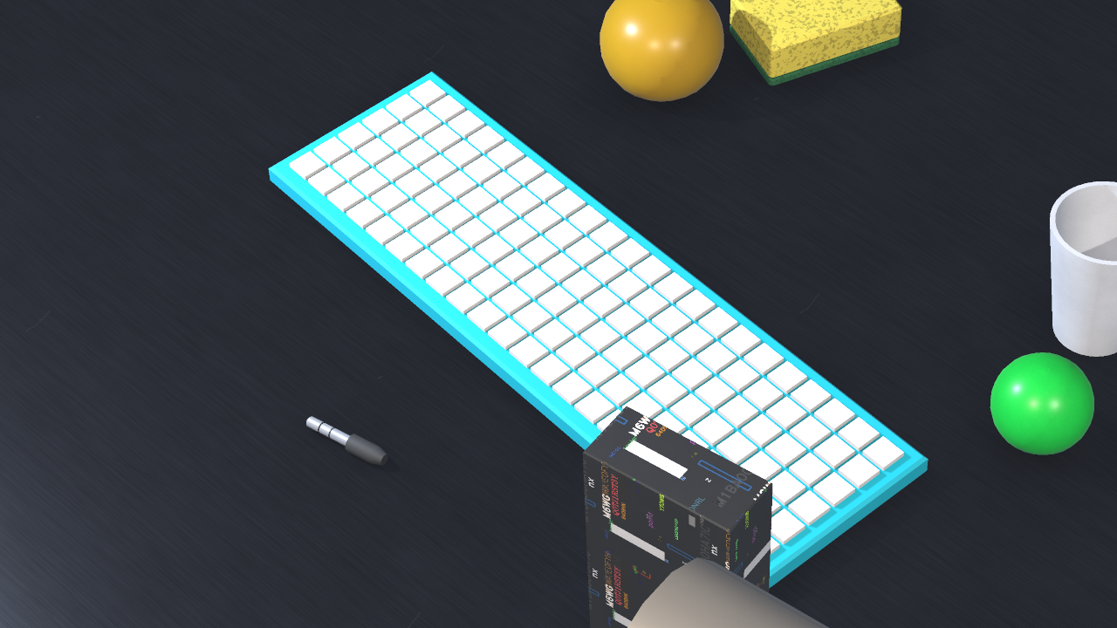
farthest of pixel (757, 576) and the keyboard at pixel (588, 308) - the keyboard at pixel (588, 308)
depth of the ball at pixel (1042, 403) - 1.5 metres
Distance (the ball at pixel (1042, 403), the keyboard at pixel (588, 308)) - 0.3 metres
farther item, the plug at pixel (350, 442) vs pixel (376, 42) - pixel (376, 42)
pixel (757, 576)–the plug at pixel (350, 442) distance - 0.3 metres
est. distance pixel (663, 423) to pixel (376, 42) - 0.4 metres
